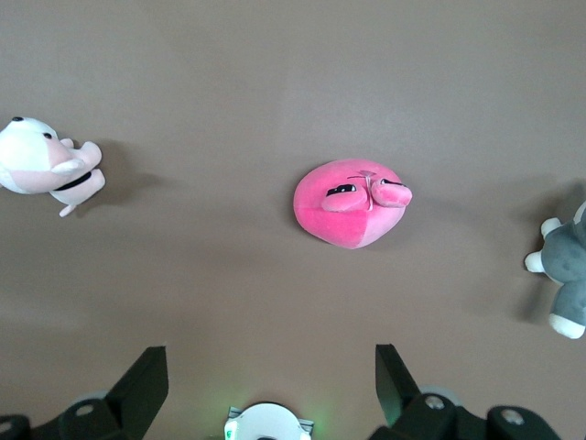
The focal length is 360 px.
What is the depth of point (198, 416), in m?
0.771
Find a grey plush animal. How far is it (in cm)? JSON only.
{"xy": [560, 258], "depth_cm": 62.7}
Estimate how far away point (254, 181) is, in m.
0.677
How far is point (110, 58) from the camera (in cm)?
64.0
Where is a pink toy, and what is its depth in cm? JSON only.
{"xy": [351, 201], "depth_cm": 50.6}
